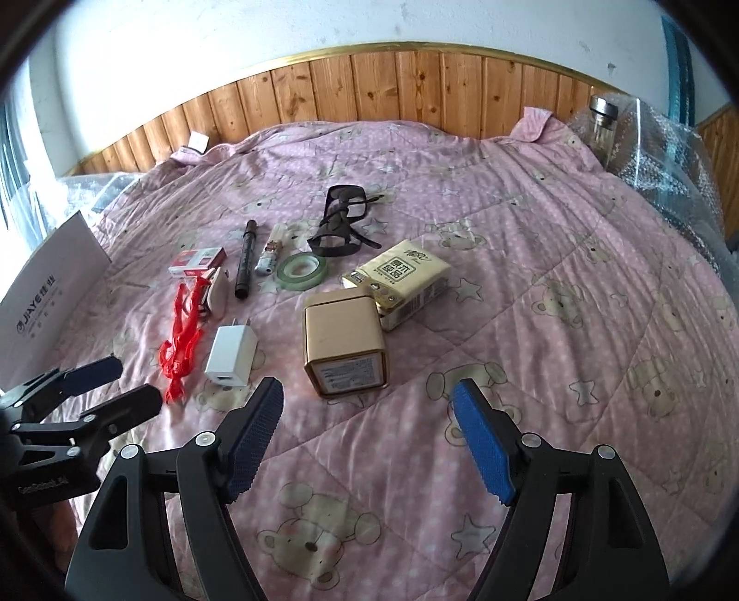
Find the distance between the surface at column 540, row 447 and the camera.
1: 37 mm 2: 66 mm
Answer: 2
what depth is the surface at column 192, row 398 at
1: 184 mm 2: 101 mm
Answer: 1
Give me the depth of the surface at column 273, row 508.
1: 212 mm 2: 81 mm 3: 131 mm
Answer: 3
What is the direct line distance between the surface at column 540, row 447 and the surface at column 536, row 261?
1: 469 mm 2: 660 mm 3: 236 mm 4: 333 mm
Answer: 3
Assess if the surface at column 463, row 83 is at a larger distance from the camera than the surface at column 176, row 506.
1: Yes 2: No
Answer: 1
